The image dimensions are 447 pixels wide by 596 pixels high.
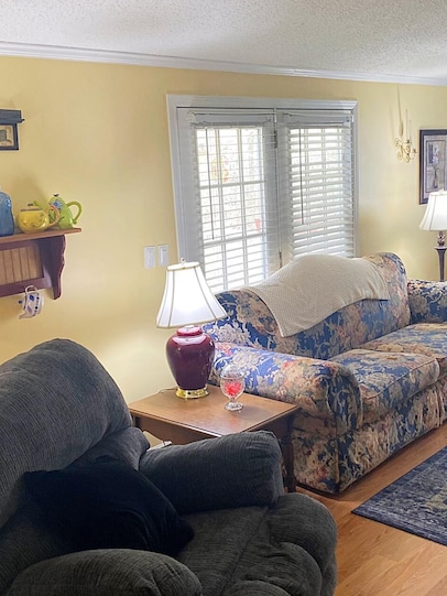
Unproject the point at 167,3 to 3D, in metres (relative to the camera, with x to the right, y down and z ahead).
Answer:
(-0.23, -1.20, 2.84)

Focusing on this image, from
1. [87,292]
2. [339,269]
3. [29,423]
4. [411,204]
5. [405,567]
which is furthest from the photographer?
[411,204]

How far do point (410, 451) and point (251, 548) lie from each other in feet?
6.45

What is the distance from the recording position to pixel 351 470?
3426 mm

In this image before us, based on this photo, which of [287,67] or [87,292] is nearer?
[87,292]

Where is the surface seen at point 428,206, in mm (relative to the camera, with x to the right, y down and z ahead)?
(1636, -728, 5510)

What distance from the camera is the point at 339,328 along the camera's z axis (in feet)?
13.9

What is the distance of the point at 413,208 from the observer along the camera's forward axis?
587 cm

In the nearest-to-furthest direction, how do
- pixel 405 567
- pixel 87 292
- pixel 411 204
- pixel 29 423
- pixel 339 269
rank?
pixel 29 423
pixel 405 567
pixel 87 292
pixel 339 269
pixel 411 204

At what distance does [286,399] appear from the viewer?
326cm

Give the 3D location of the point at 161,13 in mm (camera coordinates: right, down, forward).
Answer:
(-263, -1203, 2951)

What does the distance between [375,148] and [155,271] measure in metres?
2.43

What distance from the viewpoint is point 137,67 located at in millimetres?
3570

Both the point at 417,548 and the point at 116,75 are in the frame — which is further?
the point at 116,75

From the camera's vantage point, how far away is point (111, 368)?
3630mm

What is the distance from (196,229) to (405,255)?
2544 millimetres

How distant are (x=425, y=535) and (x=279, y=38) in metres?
2.58

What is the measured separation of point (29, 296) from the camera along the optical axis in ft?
10.4

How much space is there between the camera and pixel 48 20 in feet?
9.27

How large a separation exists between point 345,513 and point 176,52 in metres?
2.43

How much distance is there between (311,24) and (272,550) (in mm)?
2625

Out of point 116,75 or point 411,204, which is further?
point 411,204

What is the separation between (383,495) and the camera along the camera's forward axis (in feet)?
11.0
